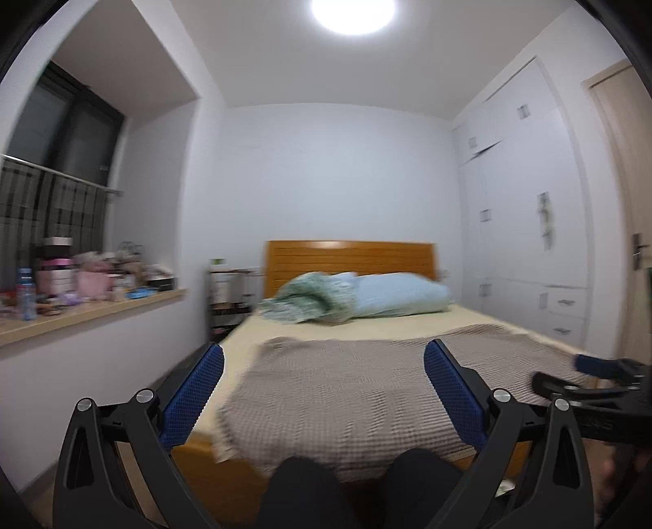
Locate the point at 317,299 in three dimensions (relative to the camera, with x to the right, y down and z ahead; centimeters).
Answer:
(-5.0, 18.0, 164.9)

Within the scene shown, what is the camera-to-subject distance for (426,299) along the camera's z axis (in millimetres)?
1859

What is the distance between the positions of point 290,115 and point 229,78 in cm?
88.4

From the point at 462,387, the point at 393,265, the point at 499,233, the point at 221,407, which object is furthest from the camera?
the point at 393,265

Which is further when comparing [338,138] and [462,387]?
[338,138]

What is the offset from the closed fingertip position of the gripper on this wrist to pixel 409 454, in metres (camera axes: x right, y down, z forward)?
(0.171, 0.336, 0.256)

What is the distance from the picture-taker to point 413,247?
255.5 centimetres

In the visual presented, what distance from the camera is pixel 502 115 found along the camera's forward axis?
5.161 feet

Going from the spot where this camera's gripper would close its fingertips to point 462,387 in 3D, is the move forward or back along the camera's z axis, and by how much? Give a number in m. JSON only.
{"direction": "back", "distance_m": 0.043}

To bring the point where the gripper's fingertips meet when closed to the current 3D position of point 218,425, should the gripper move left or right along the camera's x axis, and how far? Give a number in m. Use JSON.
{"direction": "left", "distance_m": 0.269}

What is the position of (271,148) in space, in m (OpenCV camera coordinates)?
(-0.599, -1.384, 2.509)

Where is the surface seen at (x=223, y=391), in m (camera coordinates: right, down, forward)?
(-0.329, 0.384, 0.694)

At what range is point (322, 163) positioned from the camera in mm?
2552

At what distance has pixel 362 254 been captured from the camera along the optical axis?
2.50 metres

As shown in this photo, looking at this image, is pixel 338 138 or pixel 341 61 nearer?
pixel 341 61

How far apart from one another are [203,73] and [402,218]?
263.1cm

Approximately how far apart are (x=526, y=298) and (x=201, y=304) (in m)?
2.88

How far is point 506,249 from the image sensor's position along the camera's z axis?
1853 millimetres

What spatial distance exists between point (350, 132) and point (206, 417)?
2.92 m

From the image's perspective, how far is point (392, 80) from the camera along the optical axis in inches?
78.32

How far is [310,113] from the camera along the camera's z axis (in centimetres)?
253.3

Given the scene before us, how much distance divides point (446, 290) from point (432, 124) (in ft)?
7.30

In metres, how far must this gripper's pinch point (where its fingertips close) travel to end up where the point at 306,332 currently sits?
1.36

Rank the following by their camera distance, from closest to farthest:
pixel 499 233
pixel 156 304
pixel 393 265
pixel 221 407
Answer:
pixel 221 407 → pixel 156 304 → pixel 499 233 → pixel 393 265

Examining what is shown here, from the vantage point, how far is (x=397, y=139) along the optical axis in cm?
260.0

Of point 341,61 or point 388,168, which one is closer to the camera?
point 341,61

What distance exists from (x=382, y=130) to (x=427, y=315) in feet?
7.17
